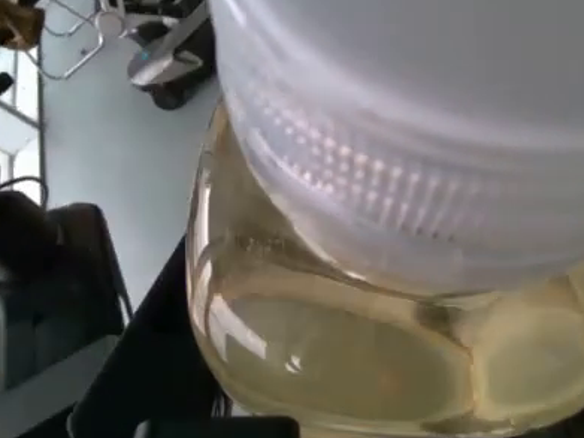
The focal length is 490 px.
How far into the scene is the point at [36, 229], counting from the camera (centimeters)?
Looks like 52.2 centimeters.
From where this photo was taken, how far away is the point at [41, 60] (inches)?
About 129.7 inches from the camera.
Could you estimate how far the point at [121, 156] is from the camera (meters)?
Its depth is about 2.226 meters.
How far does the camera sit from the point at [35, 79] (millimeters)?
Approximately 3134 millimeters.
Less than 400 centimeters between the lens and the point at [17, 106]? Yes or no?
yes
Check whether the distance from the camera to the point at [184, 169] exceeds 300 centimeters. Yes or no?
no
